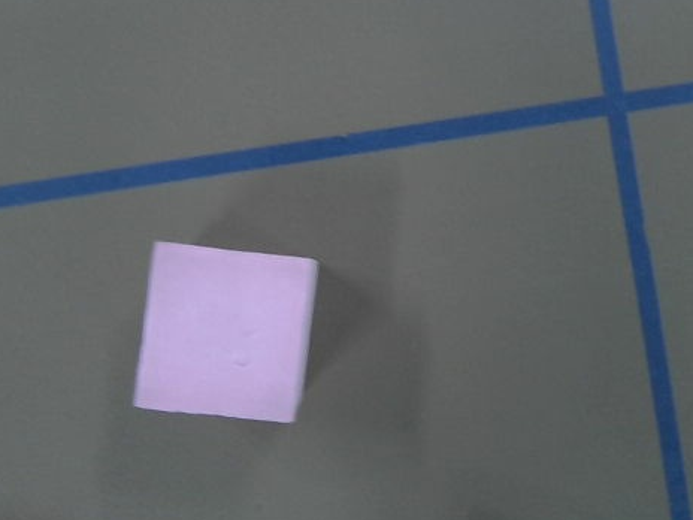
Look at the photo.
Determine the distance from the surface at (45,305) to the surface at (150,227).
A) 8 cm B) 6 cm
B
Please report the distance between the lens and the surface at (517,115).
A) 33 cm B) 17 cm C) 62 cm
A
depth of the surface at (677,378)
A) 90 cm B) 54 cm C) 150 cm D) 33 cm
D
